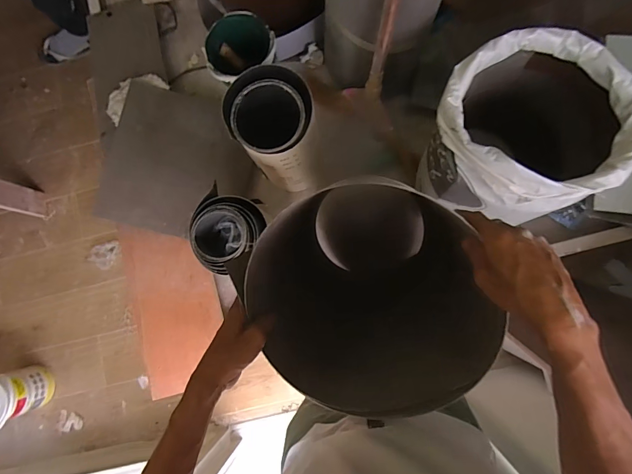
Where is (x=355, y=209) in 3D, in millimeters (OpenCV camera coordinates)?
(113, -75, 1006)

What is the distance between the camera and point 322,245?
3.335ft

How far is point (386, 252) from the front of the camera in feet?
3.302

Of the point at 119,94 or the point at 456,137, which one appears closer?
the point at 456,137

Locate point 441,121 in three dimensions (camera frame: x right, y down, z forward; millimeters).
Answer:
(225, -207, 644)

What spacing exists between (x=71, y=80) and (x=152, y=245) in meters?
1.160

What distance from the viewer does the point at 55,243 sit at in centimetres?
159.3

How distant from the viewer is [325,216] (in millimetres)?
1010

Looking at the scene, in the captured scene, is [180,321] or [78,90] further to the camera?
[78,90]

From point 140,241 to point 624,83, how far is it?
114.7 centimetres

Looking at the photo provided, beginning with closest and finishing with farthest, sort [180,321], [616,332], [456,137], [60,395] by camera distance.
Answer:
[456,137], [616,332], [180,321], [60,395]

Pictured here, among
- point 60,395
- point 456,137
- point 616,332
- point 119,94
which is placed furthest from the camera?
point 60,395

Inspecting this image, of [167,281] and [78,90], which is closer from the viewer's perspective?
[167,281]

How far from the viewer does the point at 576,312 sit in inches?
12.09

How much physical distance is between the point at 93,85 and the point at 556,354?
1381 mm

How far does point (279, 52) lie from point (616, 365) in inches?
45.50

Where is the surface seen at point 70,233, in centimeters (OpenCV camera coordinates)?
(-111.5, -1.5, 163.7)

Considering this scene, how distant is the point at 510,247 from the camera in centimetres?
34.2

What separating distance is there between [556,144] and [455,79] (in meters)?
0.341

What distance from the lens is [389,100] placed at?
3.077 feet

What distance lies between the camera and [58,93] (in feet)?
5.749

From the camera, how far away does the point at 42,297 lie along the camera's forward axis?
1.565m

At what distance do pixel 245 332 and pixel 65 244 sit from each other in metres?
1.545
